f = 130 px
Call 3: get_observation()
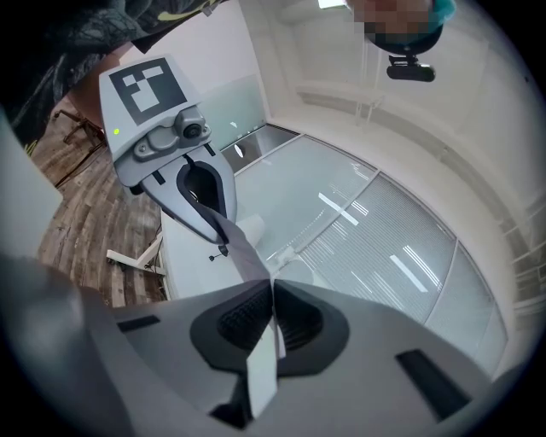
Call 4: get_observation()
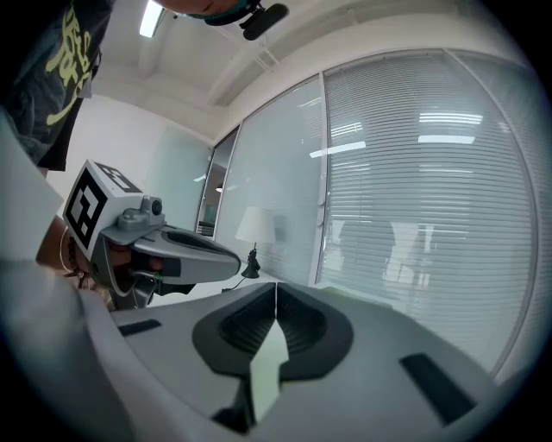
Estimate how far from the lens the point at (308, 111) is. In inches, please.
29.0 inches.

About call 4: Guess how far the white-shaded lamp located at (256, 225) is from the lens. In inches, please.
21.4 inches.

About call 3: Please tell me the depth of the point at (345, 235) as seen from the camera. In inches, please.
29.2 inches.

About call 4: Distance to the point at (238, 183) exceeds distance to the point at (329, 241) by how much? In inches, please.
23.2 inches.

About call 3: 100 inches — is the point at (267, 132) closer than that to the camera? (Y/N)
Y.

